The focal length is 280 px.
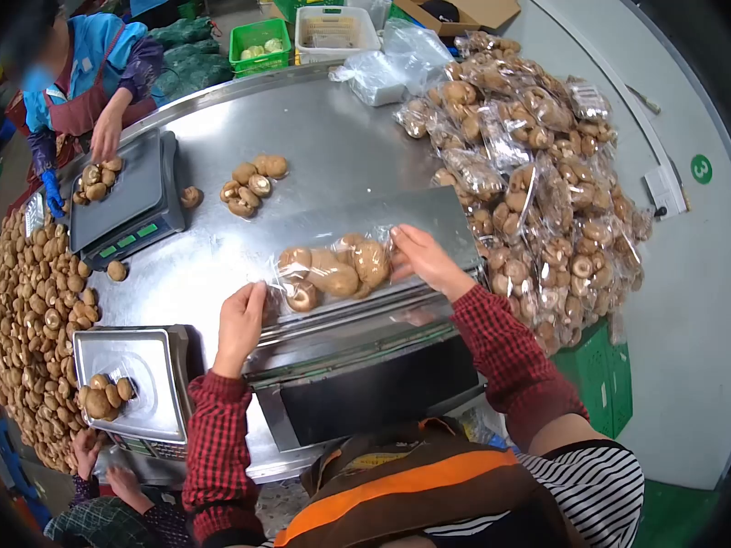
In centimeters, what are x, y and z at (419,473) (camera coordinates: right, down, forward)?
(5.2, 19.2, 21.6)

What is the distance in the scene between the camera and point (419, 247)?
0.400m

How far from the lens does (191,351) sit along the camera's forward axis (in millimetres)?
531

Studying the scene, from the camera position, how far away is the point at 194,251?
59.4 cm

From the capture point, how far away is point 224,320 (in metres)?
0.356

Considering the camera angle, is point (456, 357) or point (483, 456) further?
point (456, 357)

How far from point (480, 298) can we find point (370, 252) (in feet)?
0.561

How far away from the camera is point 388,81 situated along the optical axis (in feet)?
2.164

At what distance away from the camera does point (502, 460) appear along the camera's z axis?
20.0cm

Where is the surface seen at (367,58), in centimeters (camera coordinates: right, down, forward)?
(0.7, -68.3, 69.8)

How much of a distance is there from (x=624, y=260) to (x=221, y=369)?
0.881 metres

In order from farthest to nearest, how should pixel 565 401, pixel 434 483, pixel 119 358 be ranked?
1. pixel 119 358
2. pixel 565 401
3. pixel 434 483

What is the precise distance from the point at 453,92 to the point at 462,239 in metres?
0.391

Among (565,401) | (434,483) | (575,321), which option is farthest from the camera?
(575,321)

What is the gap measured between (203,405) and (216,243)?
11.03 inches

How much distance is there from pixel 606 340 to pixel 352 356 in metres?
1.045

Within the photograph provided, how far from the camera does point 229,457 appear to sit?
0.934 feet

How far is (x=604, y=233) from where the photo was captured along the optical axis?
0.439 m

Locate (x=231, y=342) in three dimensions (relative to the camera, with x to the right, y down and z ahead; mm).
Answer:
(-176, 91, 333)

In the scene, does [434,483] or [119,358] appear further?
[119,358]

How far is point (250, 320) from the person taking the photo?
1.178 feet

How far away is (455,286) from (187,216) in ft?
2.102

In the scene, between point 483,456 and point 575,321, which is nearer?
point 483,456
